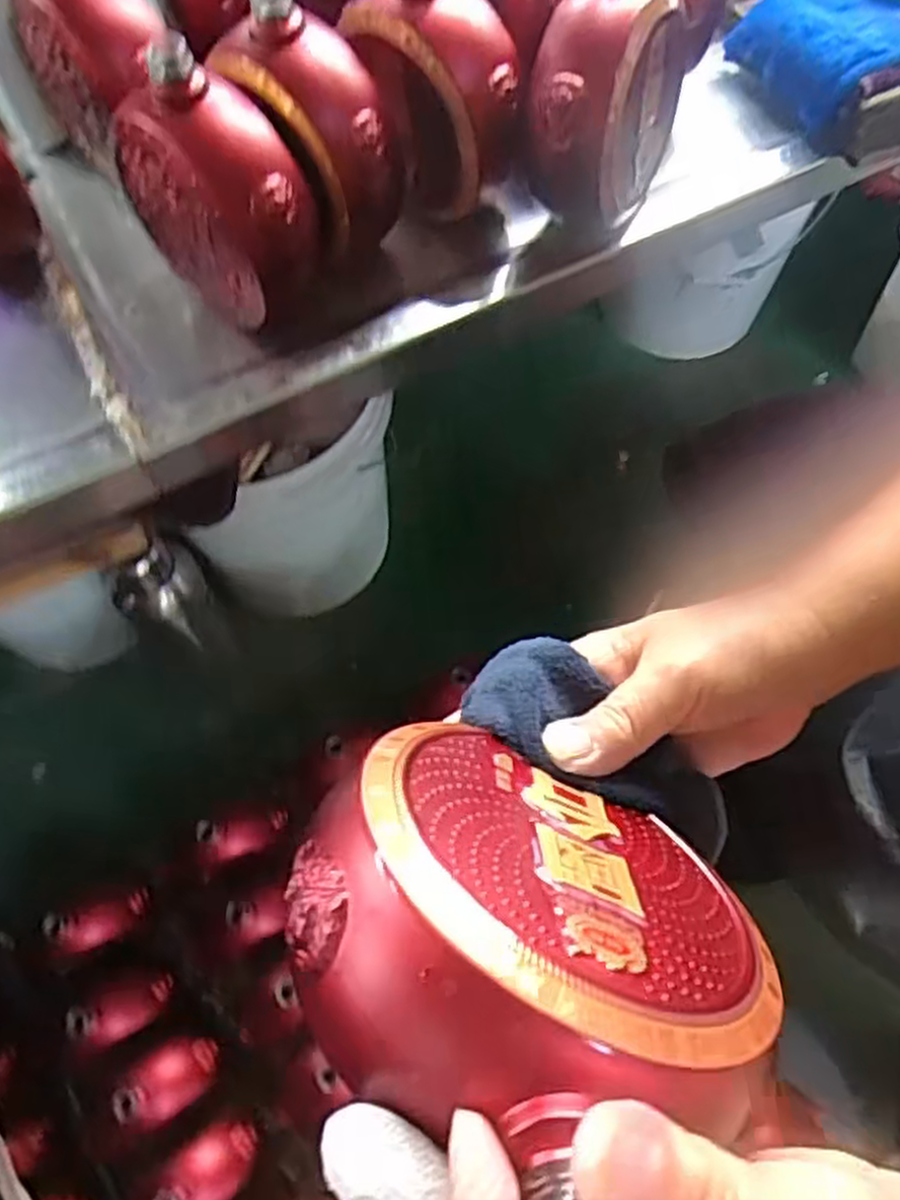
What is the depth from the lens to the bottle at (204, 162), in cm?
47.4
